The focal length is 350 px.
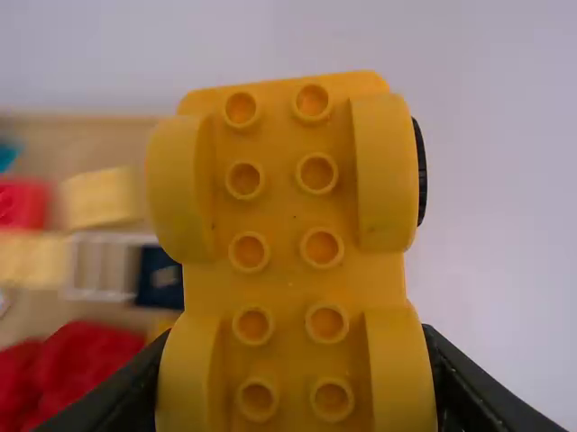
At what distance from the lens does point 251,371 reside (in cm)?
7.8

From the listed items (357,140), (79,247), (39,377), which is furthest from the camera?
(79,247)

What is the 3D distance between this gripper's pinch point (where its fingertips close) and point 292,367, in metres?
0.02

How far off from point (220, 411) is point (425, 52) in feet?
0.76

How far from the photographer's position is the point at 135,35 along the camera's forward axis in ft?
0.80

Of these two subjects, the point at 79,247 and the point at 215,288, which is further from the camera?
the point at 79,247

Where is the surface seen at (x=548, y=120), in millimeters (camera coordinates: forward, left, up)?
(212, -154, 61)

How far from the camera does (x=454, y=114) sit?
0.716 ft

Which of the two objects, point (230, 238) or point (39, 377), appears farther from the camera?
point (39, 377)

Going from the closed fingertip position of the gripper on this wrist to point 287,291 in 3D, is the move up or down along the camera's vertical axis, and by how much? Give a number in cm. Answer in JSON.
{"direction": "up", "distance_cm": 1.9}

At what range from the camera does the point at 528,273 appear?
8.16 inches

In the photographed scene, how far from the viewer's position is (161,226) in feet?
0.24

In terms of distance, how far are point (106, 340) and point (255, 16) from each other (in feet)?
0.75

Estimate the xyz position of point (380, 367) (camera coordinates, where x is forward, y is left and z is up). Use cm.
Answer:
(6.9, -1.6, -2.9)

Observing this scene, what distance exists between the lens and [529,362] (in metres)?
0.20

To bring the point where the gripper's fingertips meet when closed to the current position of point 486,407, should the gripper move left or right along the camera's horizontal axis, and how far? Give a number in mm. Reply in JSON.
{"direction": "right", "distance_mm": 31}

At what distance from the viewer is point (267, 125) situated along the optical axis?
0.261 feet

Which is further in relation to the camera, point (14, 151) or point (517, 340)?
point (14, 151)

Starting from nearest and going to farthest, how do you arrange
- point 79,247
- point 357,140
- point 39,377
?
point 357,140 < point 39,377 < point 79,247

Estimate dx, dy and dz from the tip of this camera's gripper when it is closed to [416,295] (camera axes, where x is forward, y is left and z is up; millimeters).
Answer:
(118, -72, -12)

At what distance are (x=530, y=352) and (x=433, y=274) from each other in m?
0.07

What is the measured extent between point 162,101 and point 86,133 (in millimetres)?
59

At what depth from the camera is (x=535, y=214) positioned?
0.686ft

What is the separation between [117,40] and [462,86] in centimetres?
23.5

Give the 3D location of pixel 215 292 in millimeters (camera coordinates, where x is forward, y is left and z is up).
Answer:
(80, 18, -17)

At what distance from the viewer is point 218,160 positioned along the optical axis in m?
0.08

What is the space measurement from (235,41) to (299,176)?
199mm
